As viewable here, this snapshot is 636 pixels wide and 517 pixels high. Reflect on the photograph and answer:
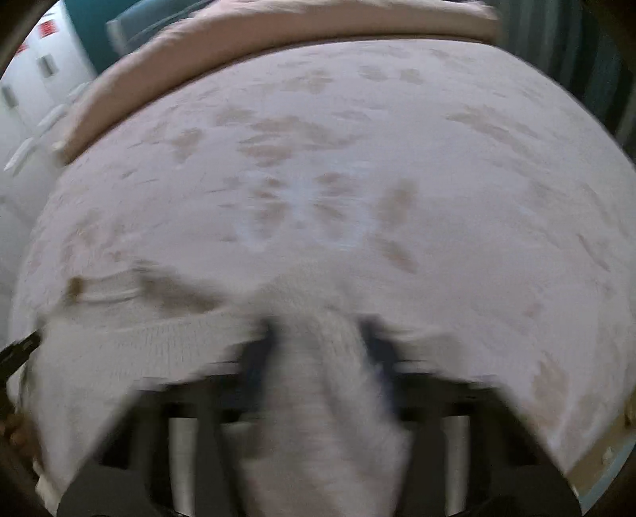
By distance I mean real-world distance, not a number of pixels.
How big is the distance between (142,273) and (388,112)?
297mm

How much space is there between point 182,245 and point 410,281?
0.176m

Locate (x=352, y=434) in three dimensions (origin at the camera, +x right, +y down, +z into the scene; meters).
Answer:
(0.016, 0.082, 0.093)

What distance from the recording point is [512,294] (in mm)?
122

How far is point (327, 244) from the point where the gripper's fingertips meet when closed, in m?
0.056

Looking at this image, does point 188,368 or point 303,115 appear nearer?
point 188,368

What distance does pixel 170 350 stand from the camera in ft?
0.426

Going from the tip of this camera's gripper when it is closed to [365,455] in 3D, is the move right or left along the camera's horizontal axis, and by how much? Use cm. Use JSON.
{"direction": "right", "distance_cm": 2.1}

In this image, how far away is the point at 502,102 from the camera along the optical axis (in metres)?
0.239

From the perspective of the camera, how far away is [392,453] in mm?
85

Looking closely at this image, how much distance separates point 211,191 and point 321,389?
19.1 cm

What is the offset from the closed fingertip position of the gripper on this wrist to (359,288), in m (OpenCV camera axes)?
(0.023, -0.019, 0.013)

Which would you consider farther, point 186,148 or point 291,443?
point 186,148

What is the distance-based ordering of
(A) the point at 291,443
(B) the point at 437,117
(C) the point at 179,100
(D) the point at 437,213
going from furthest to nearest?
(C) the point at 179,100, (B) the point at 437,117, (D) the point at 437,213, (A) the point at 291,443

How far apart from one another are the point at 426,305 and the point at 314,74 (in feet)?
1.232

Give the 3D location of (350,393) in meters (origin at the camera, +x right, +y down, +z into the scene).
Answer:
(0.015, 0.064, 0.104)

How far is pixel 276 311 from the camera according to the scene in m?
0.136

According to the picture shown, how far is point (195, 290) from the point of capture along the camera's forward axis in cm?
15.0

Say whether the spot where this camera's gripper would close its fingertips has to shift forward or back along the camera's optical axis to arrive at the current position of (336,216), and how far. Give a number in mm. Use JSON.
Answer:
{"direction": "forward", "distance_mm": 43}

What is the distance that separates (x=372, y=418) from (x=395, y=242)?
10.6cm

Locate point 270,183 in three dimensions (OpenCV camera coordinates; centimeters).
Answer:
(-4.1, -6.4, 19.9)

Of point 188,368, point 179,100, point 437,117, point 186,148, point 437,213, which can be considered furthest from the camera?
point 179,100

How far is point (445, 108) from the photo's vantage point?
22.9cm

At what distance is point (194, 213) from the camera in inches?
7.86

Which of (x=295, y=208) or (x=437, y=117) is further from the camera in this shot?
(x=437, y=117)

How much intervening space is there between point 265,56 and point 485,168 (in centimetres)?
55.3

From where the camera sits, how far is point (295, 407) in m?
0.105
